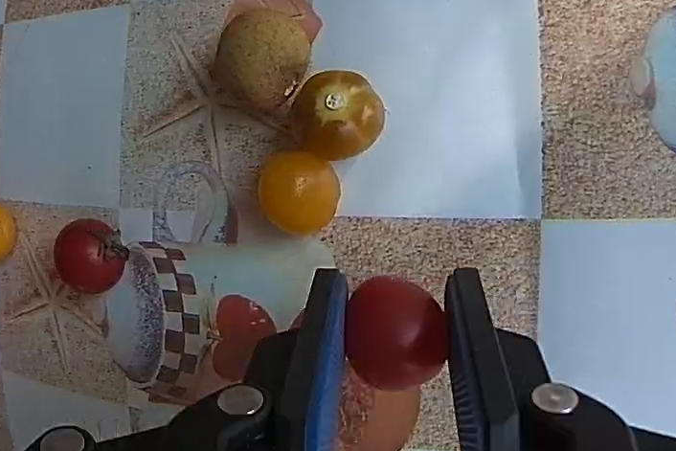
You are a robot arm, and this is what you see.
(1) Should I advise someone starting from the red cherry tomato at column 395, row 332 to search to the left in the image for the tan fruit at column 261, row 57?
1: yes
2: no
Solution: 1
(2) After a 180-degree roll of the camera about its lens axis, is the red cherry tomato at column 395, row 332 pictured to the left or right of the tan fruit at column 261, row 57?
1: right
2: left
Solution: 2
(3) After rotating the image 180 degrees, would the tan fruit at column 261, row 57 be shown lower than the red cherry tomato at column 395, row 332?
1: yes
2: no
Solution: 1
